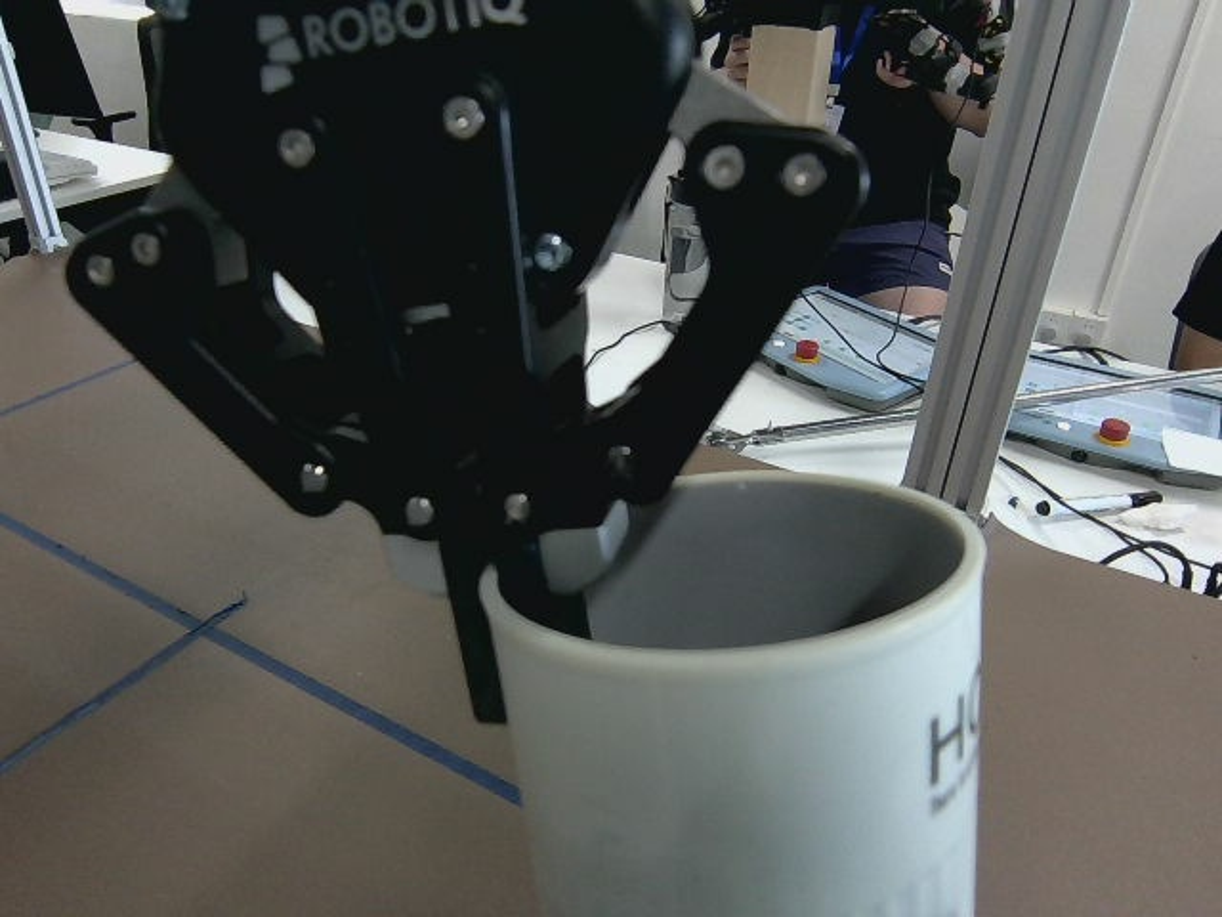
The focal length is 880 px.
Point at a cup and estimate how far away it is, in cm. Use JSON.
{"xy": [753, 744], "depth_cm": 14.2}
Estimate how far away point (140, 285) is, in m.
0.15
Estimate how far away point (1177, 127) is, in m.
2.07
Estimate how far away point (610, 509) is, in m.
0.16
